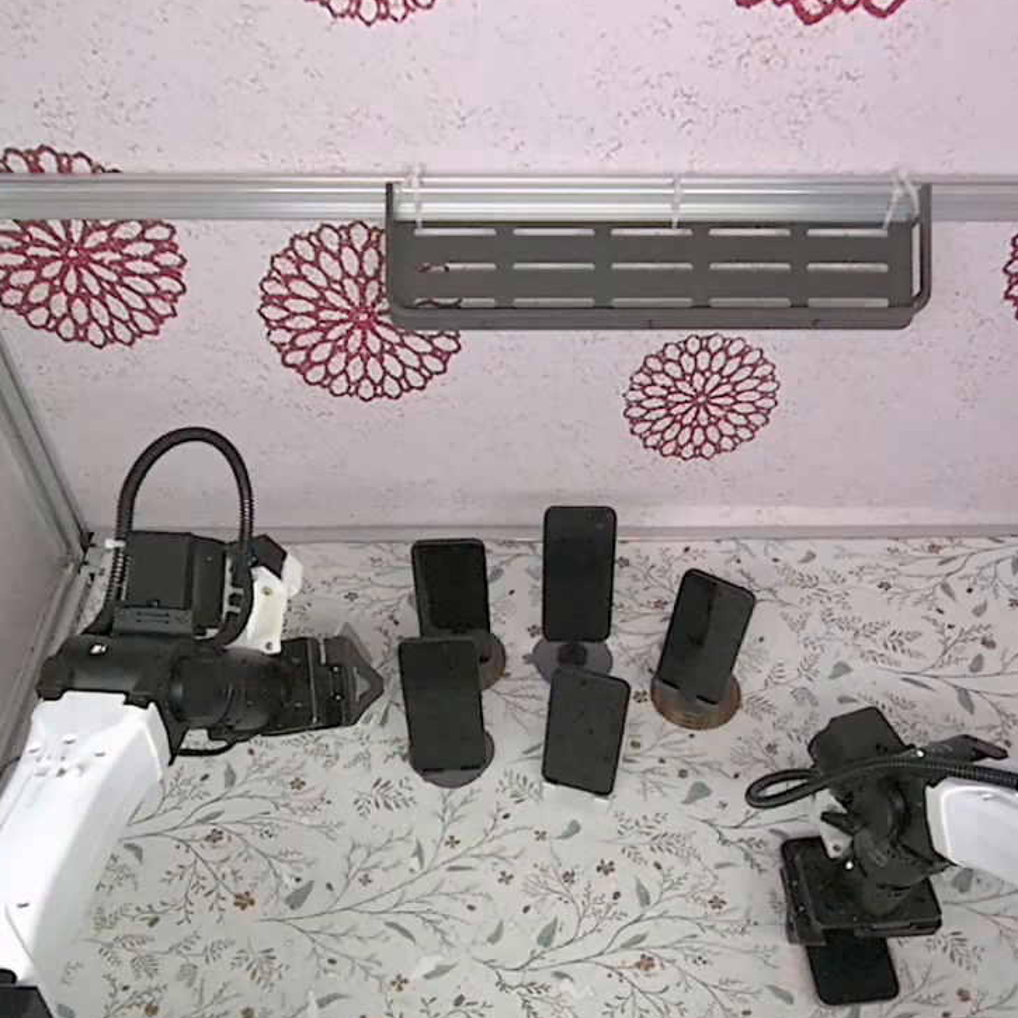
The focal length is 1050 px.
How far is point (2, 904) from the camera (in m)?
0.463
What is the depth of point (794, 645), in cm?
114.4
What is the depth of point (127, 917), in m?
0.939
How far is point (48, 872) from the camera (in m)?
0.480
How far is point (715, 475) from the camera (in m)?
1.236
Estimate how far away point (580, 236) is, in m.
0.982
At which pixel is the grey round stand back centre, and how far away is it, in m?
(587, 655), 1.121 m
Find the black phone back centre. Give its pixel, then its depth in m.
(580, 553), 1.021 m
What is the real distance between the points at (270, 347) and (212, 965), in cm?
61.4
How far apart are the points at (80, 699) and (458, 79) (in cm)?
62.3
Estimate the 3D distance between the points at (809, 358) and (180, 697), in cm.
79.2
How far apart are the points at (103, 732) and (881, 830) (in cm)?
49.2
